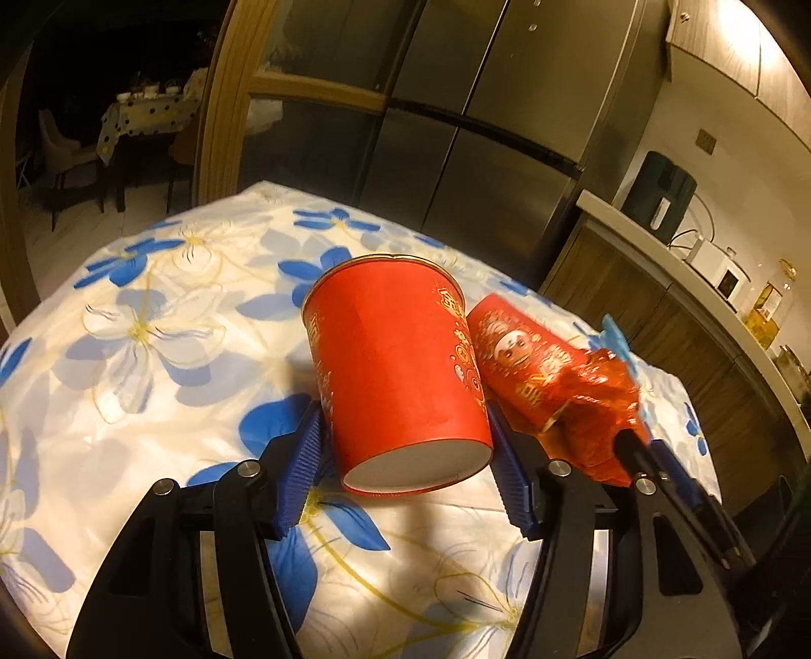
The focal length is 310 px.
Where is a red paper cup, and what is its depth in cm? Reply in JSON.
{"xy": [401, 370], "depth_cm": 9.1}
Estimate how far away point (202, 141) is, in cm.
63.7
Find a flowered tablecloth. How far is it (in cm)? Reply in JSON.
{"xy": [152, 325], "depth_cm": 14.5}
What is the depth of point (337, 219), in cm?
34.7
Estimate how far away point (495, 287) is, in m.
0.338
